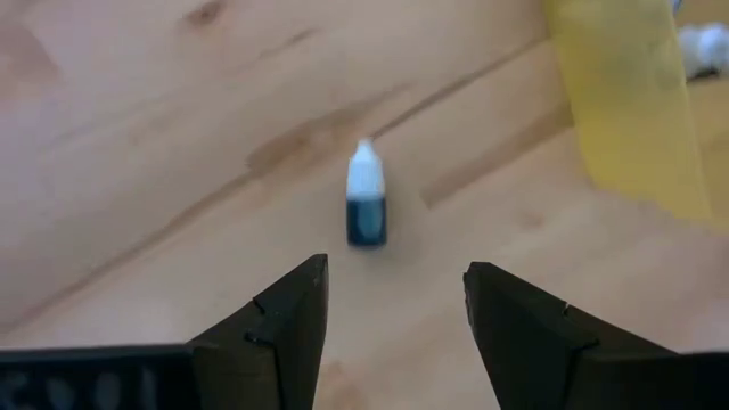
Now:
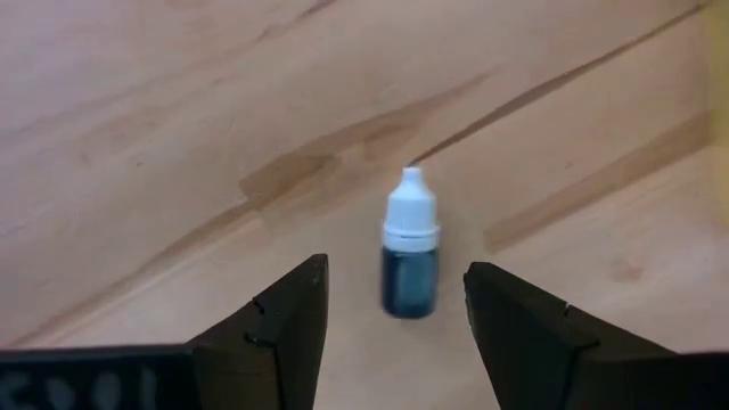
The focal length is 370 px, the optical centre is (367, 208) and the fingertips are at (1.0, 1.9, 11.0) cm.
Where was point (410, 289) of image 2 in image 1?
[367, 226]
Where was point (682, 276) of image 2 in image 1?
[572, 223]
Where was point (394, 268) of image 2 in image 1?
[355, 213]
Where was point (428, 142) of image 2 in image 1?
[375, 127]
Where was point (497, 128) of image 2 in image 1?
[421, 116]
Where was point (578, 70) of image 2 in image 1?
[472, 75]
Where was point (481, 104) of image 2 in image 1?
[409, 100]
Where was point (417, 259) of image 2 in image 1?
[371, 205]
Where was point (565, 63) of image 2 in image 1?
[463, 70]
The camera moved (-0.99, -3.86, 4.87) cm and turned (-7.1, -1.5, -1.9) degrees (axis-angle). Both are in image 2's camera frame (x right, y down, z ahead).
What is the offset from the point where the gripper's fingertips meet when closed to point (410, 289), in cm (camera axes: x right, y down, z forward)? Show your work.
Same point in image 1: (367, 226)
Lens distortion: small
With the camera's turn undone = (367, 226) rotated by (7.1, 1.5, 1.9) degrees = (377, 180)
Shift in y = 180 - 289 = -109 px
Pixels from centre = 180 - 208 = -28 px
Depth = (focal length × move down - pixels from centre × move ahead) / shift = (370 × (-3.86) - (-28) × 4.87) / (-109) = (-1428.2 - (-136.36)) / (-109) = -1291.84 / (-109) = 11.9 cm
Right of the camera = (x - centre x) × depth / focal length = (410 - 367) × 11.9 / 370 = 1.4 cm
Down from the camera = (y - centre y) × depth / focal length = (289 - 208) × 11.9 / 370 = 2.6 cm
Offset = (right, down, depth) - fingertips = (1.4, 2.6, 11.9) - (1.0, 1.9, 11.0) = (0.4, 0.7, 0.9) cm
Between the fingers? maybe
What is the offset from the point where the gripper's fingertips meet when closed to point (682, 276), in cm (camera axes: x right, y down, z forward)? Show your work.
Same point in image 1: (572, 223)
Lens distortion: small
With the camera's turn undone = (572, 223) rotated by (7.1, 1.5, 1.9) degrees = (585, 184)
Shift in x = 585 - 682 = -97 px
Pixels from centre = 585 - 367 = 218 px
Depth = (focal length × move right - pixels from centre × move ahead) / shift = (370 × (-0.99) - 218 × 4.87) / (-97) = (-366.3 - 1061.66) / (-97) = -1427.96 / (-97) = 14.7 cm
Right of the camera ≈ 12.7 cm
Down from the camera ≈ 2.7 cm
Offset = (right, down, depth) - fingertips = (12.7, 2.7, 14.7) - (1.0, 1.9, 11.0) = (11.7, 0.8, 3.7) cm
Between the fingers? no
